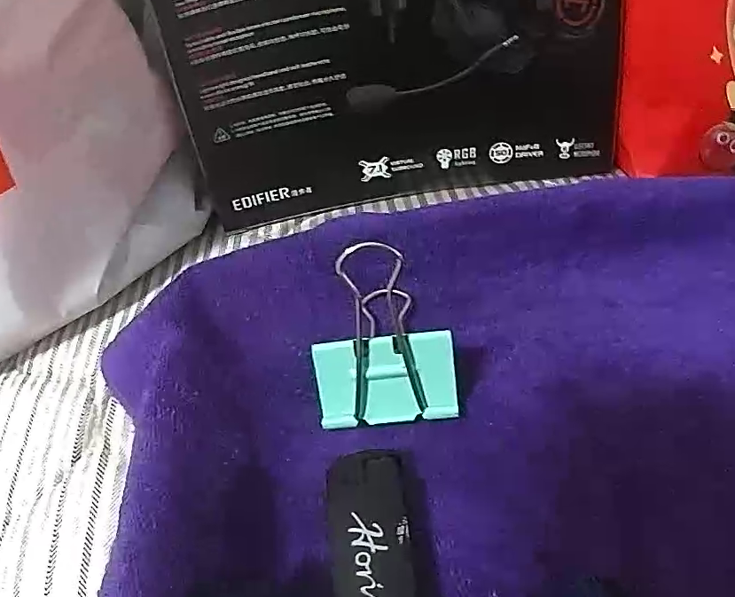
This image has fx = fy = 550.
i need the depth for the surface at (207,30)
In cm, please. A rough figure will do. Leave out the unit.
21
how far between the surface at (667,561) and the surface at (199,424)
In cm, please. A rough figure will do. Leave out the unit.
13
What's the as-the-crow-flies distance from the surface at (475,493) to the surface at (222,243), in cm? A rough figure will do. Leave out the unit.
19
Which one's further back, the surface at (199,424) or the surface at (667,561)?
surface at (199,424)
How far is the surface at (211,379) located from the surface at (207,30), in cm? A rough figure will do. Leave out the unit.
16
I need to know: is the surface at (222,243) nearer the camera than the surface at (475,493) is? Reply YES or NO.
NO
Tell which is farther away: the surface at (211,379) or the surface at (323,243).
surface at (323,243)
